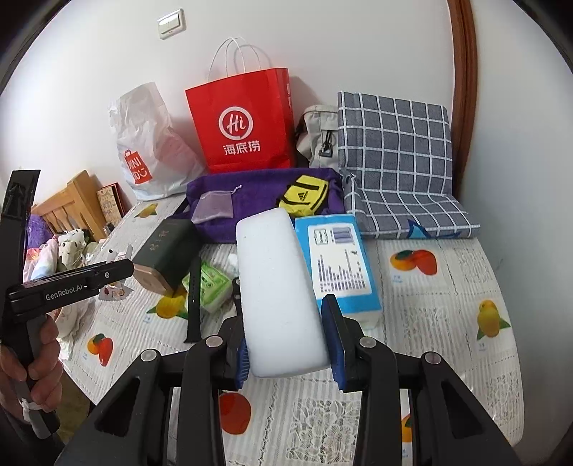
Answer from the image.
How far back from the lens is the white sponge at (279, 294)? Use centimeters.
9.8 centimeters
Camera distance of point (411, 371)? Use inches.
2.4 inches
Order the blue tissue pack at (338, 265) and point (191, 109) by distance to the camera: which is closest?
the blue tissue pack at (338, 265)
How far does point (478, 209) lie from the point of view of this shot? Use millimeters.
446 millimeters
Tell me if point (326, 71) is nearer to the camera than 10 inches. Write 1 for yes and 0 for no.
0
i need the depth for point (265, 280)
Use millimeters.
102 millimeters
